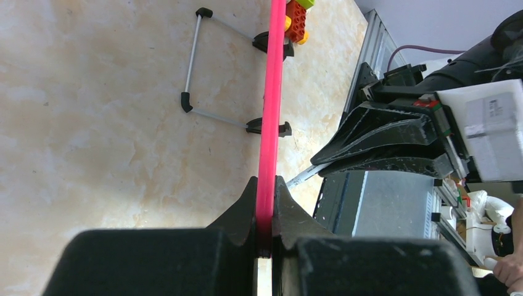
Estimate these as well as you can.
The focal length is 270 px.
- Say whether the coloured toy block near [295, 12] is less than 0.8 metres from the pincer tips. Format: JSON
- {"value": true}
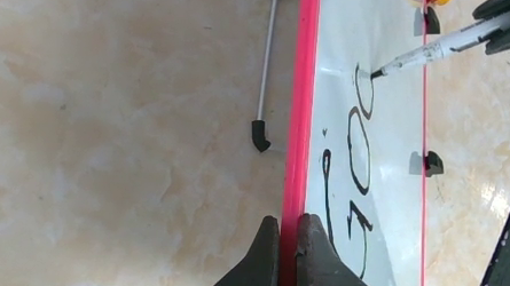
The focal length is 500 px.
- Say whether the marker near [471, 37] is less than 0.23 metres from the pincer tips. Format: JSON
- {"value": true}
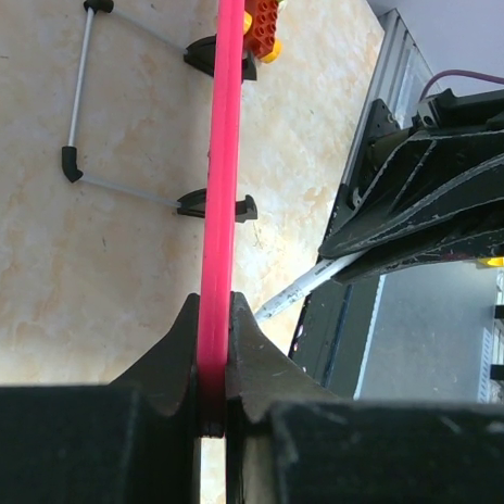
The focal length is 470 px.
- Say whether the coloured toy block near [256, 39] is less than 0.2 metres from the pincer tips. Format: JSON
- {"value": false}
